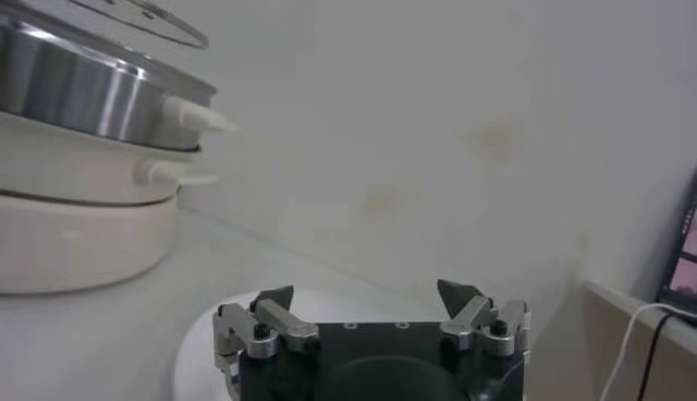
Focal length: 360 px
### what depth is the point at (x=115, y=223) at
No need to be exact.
The depth is 13in.

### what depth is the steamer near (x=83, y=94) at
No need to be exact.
The depth is 10in.

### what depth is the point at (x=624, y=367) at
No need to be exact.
The depth is 19in.

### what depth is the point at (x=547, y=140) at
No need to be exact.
The depth is 24in.

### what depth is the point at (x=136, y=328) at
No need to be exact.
The depth is 12in.

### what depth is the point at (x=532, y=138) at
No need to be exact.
The depth is 24in.

